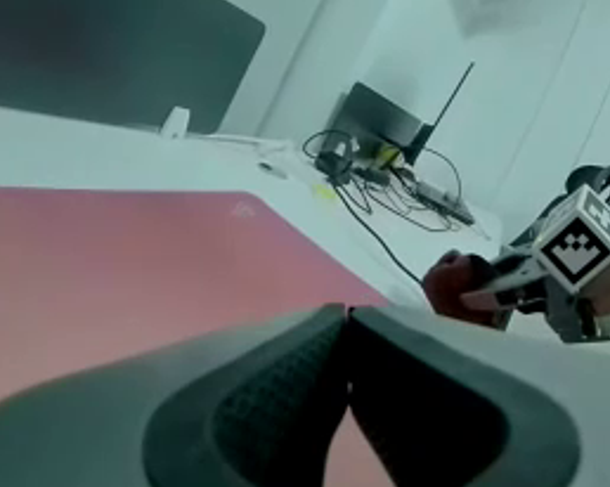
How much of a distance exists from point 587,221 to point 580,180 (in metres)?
1.082

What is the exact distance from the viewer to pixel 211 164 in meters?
0.589

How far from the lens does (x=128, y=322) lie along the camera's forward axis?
252 mm

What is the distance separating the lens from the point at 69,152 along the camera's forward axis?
15.12 inches

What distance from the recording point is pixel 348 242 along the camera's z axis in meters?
0.578

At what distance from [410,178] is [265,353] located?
1394mm

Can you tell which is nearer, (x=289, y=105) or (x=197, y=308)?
(x=197, y=308)

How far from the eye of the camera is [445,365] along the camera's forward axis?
7.9cm

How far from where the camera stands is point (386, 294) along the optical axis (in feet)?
1.569

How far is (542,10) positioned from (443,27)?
73.4 centimetres

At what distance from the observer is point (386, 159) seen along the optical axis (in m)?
1.357

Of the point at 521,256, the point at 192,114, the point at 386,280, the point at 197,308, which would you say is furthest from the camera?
the point at 192,114

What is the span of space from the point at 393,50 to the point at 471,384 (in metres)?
1.349

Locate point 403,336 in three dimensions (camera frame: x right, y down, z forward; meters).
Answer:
(0.025, 0.025, 0.094)

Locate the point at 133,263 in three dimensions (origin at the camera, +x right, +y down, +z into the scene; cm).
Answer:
(-14.6, 2.2, 30.3)

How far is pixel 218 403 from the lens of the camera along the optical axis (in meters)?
0.070

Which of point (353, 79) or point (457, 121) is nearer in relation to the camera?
point (353, 79)

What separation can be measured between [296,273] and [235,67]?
406mm

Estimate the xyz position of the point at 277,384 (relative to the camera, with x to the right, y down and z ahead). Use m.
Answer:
(-0.007, 0.033, 0.087)

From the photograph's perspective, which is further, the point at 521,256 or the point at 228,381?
the point at 521,256

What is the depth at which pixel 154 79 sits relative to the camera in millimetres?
495

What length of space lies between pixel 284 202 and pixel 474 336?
0.530 meters

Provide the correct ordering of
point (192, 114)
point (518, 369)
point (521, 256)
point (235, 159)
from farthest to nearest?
1. point (235, 159)
2. point (192, 114)
3. point (521, 256)
4. point (518, 369)
